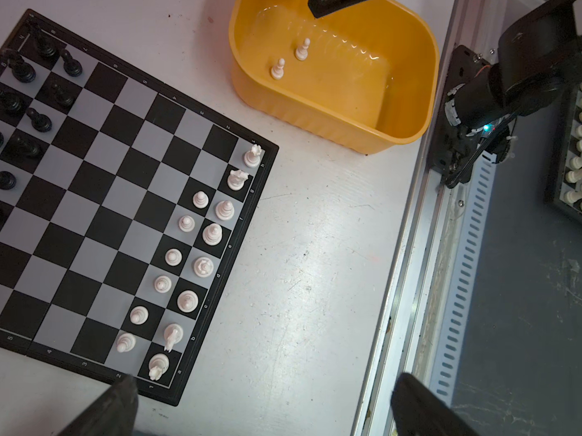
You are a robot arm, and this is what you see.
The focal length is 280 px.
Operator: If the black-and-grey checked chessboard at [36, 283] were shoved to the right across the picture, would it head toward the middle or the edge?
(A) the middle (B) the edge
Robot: (A) the middle
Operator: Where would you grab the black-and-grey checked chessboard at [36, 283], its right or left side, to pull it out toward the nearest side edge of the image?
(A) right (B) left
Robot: (B) left
